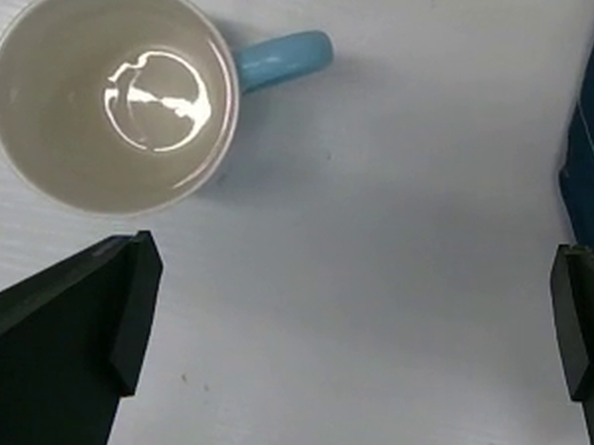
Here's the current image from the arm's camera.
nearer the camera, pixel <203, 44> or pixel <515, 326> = Pixel <203, 44>.
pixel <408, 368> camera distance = 15.3 inches.
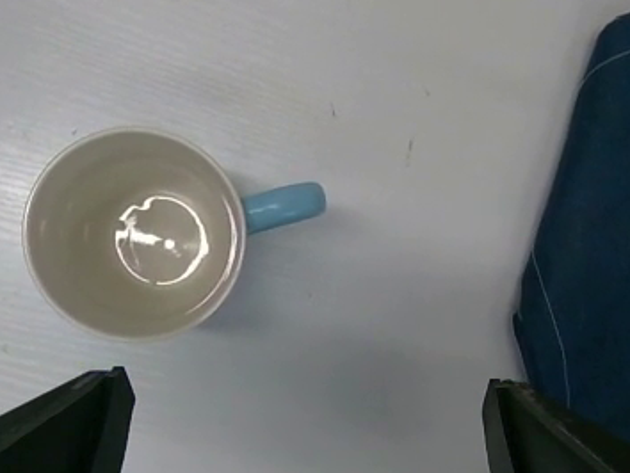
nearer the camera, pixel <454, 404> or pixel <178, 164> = Pixel <178, 164>.
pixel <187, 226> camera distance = 14.4 inches.
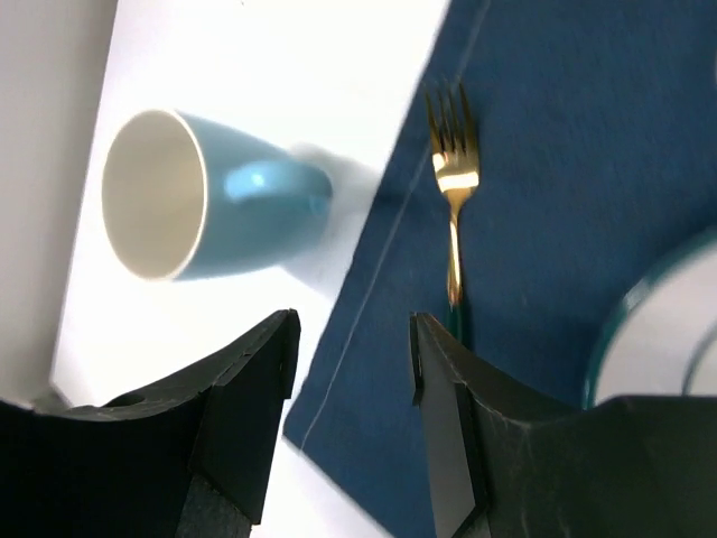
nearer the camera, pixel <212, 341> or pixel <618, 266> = Pixel <618, 266>.
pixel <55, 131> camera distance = 15.7 inches.
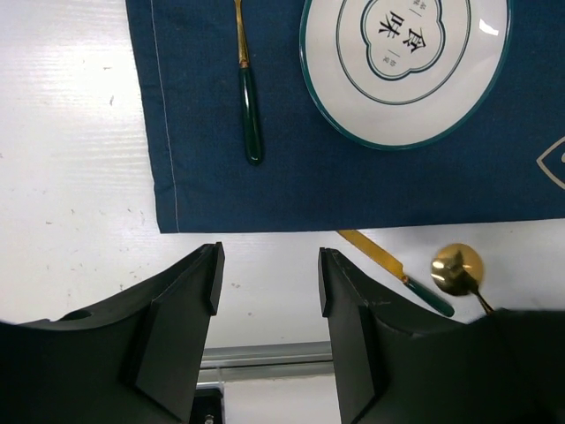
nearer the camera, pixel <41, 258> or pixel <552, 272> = Pixel <41, 258>.
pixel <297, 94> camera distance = 11.9 inches.
